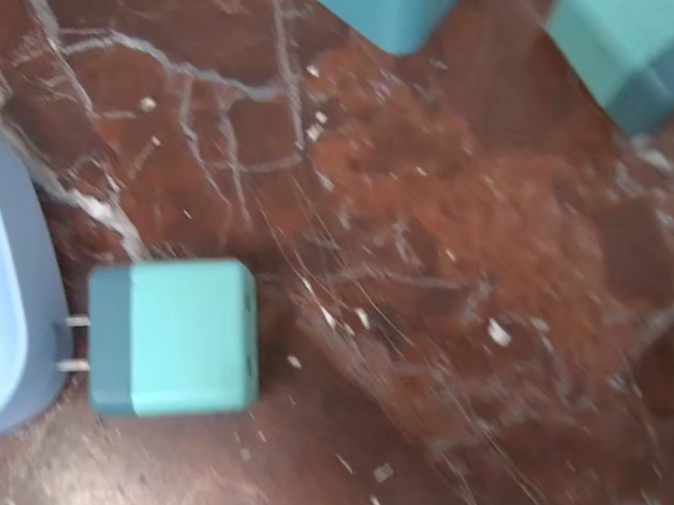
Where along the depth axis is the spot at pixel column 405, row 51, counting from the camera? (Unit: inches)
7.5 in
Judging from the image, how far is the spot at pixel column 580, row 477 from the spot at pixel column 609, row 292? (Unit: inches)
2.1 in
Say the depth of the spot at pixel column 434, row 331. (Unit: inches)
6.9 in
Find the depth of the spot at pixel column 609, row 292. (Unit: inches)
6.9 in
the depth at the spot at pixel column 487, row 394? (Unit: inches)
6.7 in
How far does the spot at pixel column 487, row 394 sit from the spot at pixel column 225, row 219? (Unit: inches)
3.9 in
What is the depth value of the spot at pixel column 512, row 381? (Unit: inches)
6.8 in
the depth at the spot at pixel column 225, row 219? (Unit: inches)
7.2 in
